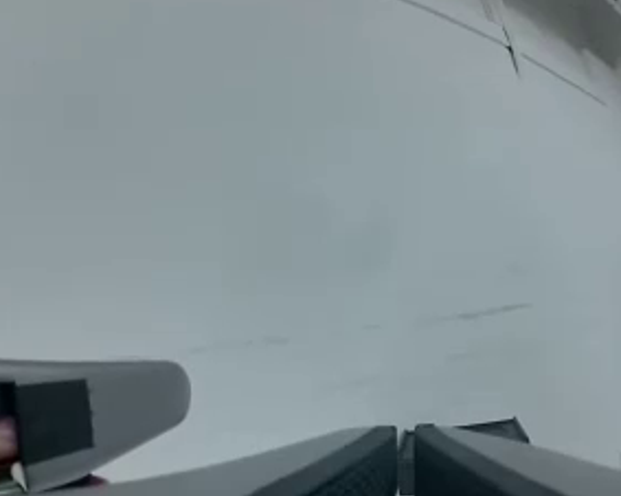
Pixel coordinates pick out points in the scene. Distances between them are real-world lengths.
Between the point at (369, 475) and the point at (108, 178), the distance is 64.1 centimetres.
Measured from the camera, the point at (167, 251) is 57.5 centimetres away.
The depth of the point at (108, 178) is 57.2 centimetres.
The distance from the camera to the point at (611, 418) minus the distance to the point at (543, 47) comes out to -44.6 centimetres.
